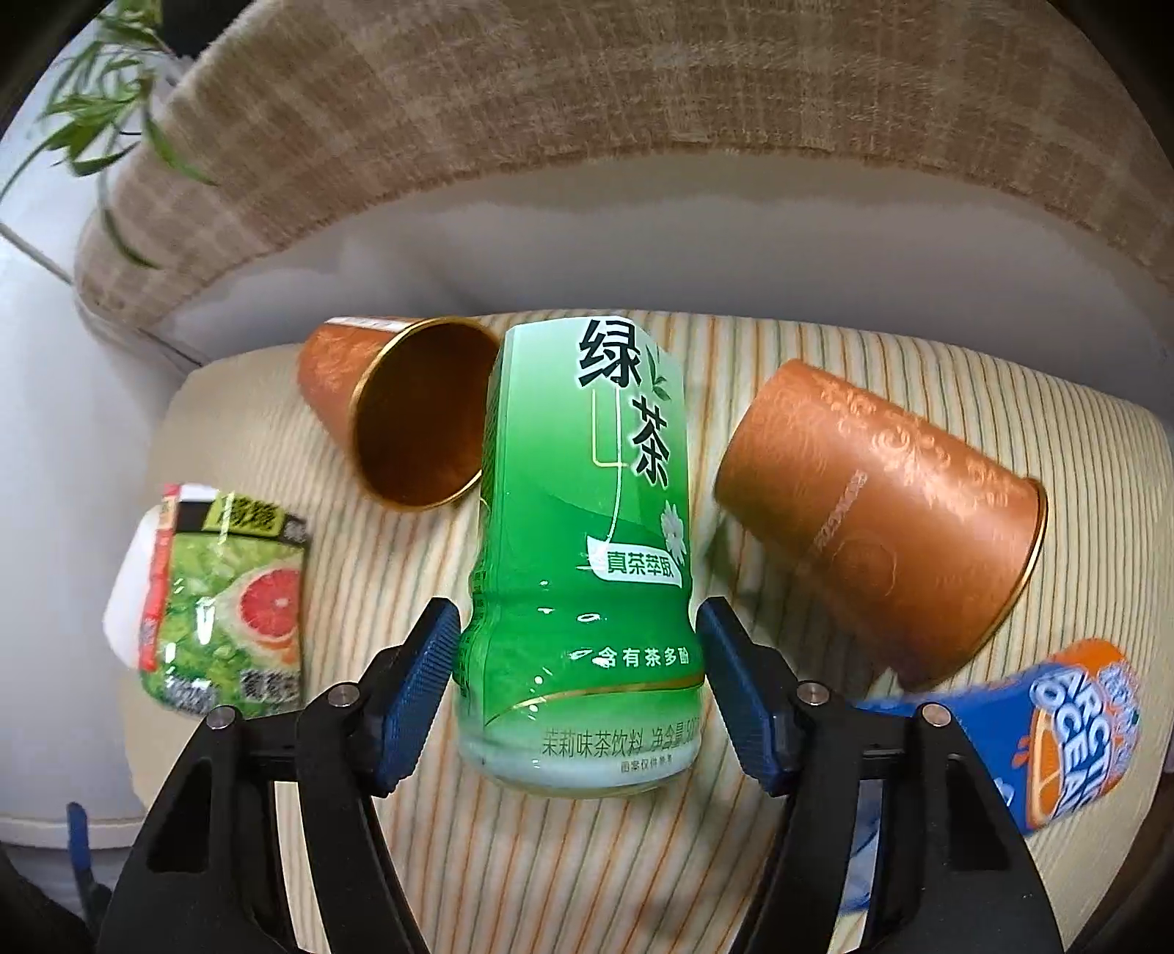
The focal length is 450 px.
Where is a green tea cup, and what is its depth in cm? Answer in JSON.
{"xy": [579, 543], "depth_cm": 9.5}
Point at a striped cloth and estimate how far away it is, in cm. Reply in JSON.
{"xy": [557, 865], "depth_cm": 12.7}
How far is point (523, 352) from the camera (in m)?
0.112
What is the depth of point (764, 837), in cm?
11.3
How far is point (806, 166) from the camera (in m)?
0.120
